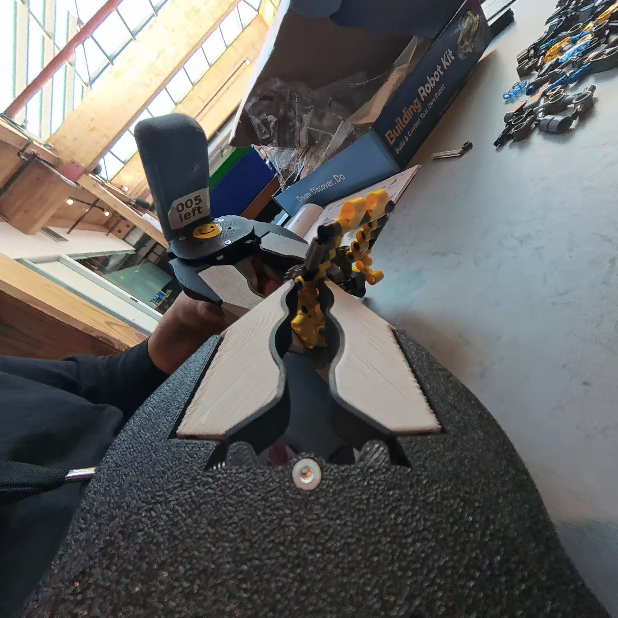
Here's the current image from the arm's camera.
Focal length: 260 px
* **estimated depth of the point at (74, 296):** 791 millimetres
* **estimated depth of the point at (362, 261):** 151 millimetres
* **estimated depth of the point at (34, 248):** 3785 millimetres
* **estimated depth of the point at (281, 135):** 450 millimetres
* **estimated depth of the point at (169, 512):** 46 millimetres
* **estimated depth of the point at (537, 127):** 172 millimetres
* **the point at (531, 97) observed depth:** 183 millimetres
